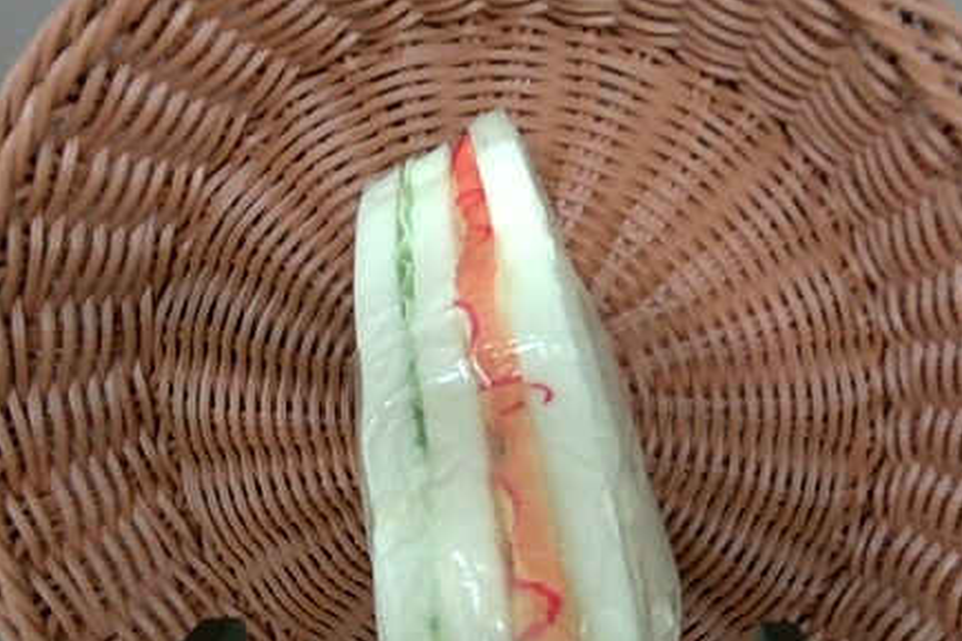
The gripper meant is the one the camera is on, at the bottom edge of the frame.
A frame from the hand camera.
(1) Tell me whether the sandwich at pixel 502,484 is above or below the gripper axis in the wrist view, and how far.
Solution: 2.7 centimetres up in the wrist view.
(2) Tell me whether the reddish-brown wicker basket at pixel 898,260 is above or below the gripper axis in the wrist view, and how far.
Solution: 6.7 centimetres up in the wrist view.
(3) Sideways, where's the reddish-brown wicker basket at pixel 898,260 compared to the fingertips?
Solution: I'd say 10.2 centimetres right.
